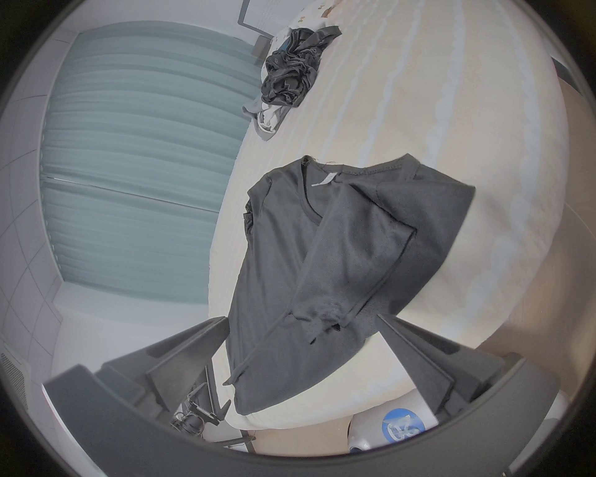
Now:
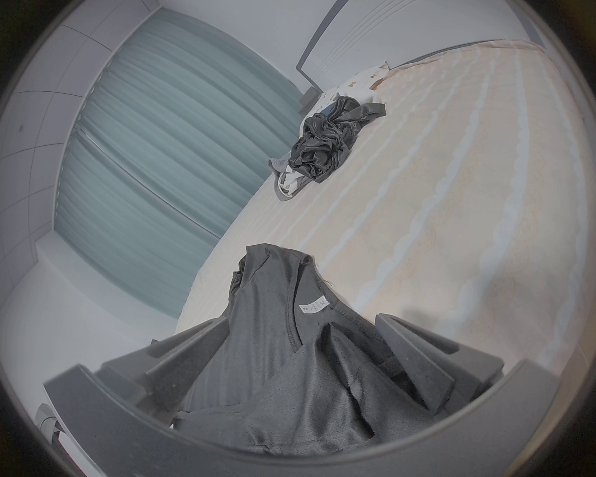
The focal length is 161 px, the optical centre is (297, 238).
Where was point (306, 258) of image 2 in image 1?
[306, 158]
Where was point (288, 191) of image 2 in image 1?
[270, 127]
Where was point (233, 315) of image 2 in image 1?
[256, 248]
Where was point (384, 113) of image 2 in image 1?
[339, 33]
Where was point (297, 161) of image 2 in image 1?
[270, 94]
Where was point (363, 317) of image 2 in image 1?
[368, 167]
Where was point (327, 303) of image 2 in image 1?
[335, 173]
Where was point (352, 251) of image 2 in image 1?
[342, 132]
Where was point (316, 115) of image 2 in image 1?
[274, 53]
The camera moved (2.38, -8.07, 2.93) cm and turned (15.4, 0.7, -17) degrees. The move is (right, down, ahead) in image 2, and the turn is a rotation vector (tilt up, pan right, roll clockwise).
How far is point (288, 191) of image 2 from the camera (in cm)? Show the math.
Same point in image 1: (270, 127)
Lens distortion: too large to triangulate
Depth ≈ 46.7 cm
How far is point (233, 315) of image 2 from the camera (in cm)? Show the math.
Same point in image 1: (256, 248)
Lens distortion: too large to triangulate
Depth ≈ 30.9 cm
